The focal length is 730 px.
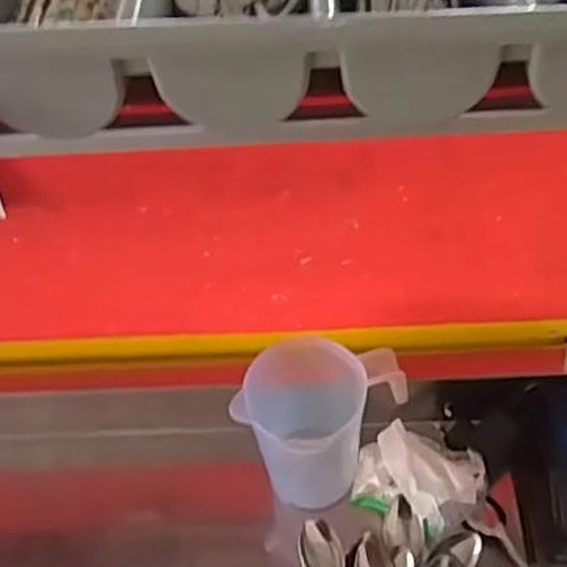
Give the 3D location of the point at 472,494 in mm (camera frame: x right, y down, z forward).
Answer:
(179, 200, 694)

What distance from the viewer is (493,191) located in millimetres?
601

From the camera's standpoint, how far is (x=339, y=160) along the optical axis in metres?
0.577

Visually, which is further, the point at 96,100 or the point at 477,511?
the point at 477,511

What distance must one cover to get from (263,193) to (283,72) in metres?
0.155

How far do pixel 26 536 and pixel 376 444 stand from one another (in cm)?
38.0

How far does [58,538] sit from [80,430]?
13.2cm

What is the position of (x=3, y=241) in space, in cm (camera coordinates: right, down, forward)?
(-24.6, -3.7, 65.5)

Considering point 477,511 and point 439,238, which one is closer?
point 439,238

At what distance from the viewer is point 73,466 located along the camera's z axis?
85.7 cm

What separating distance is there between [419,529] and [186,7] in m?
0.512

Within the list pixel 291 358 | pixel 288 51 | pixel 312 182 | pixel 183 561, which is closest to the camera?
pixel 288 51

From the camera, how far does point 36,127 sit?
498 millimetres

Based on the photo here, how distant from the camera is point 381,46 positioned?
44.3 cm

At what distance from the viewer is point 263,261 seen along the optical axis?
673 millimetres

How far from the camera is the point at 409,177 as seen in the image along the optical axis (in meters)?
0.590

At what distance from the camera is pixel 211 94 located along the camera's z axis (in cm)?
47.8

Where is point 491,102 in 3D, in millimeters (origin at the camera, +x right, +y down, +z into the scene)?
(137, -119, 473)

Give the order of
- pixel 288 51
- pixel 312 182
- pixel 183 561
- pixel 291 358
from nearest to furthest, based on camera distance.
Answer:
pixel 288 51, pixel 312 182, pixel 291 358, pixel 183 561

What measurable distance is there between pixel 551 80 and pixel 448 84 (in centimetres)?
6.6

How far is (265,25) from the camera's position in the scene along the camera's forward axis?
17.29 inches

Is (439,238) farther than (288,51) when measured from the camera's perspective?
Yes

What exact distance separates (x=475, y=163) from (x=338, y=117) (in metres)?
0.152
